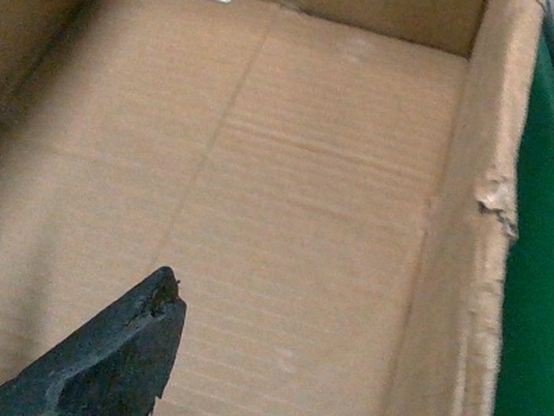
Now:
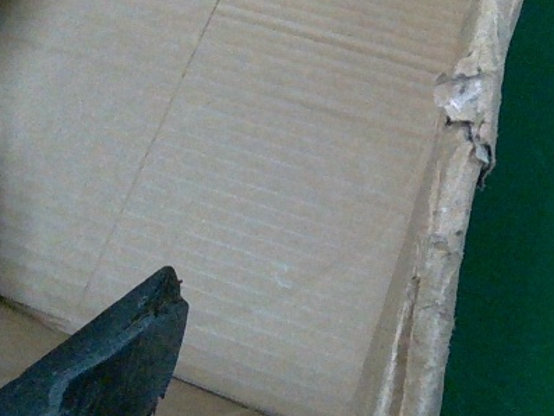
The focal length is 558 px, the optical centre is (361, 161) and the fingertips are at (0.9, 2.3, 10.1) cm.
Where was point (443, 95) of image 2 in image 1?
[481, 193]
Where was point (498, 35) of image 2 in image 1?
[512, 155]
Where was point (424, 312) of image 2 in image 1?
[481, 333]
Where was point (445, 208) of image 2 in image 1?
[489, 265]
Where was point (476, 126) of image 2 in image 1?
[505, 212]
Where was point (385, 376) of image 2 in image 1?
[455, 380]
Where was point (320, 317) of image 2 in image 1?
[321, 399]
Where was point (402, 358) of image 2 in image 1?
[467, 367]
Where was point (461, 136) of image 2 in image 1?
[493, 219]
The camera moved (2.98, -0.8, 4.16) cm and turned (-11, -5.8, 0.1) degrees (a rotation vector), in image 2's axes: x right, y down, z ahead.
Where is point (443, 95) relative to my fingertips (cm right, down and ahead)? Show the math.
Same point in image 1: (481, 193)
Lens distortion: small
With the camera's turn undone = (481, 193) rotated by (11, 5.8, -0.1) degrees = (543, 84)
Shift in x = 543 − 443 = 100 px
Pixels from centre = 543 − 361 = 182 px
Depth = (focal length × move right − pixels from centre × move ahead) ÷ shift = (558 × 2.98 − 182 × 4.16) ÷ 100 = (1662.84 − 757.12) ÷ 100 = 905.72 ÷ 100 = 9.1 cm
Right of the camera = (x − centre x) × depth ÷ focal length = (443 − 361) × 9.1 ÷ 558 = 1.3 cm
Down from the camera = (y − centre y) × depth ÷ focal length = (95 − 161) × 9.1 ÷ 558 = -1.1 cm
Offset = (right, down, depth) − fingertips = (1.3, -1.1, 9.1) − (0.9, 2.3, 10.1) = (0.4, -3.4, -1.0) cm
Would the fingertips close on that exact spot? no
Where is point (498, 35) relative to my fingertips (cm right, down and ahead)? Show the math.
Same point in image 1: (512, 155)
Lens distortion: small
With the camera's turn undone = (512, 155) rotated by (11, 5.8, -0.1) degrees = (579, 44)
Shift in x = 579 − 498 = 81 px
Pixels from centre = 579 − 361 = 218 px
Depth = (focal length × move right − pixels from centre × move ahead) ÷ shift = (558 × 2.98 − 218 × 4.16) ÷ 81 = (1662.84 − 906.88) ÷ 81 = 755.96 ÷ 81 = 9.3 cm
Right of the camera = (x − centre x) × depth ÷ focal length = (498 − 361) × 9.3 ÷ 558 = 2.3 cm
Down from the camera = (y − centre y) × depth ÷ focal length = (35 − 161) × 9.3 ÷ 558 = -2.1 cm
Offset = (right, down, depth) − fingertips = (2.3, -2.1, 9.3) − (0.9, 2.3, 10.1) = (1.4, -4.4, -0.8) cm
Would the fingertips close on that exact spot? no
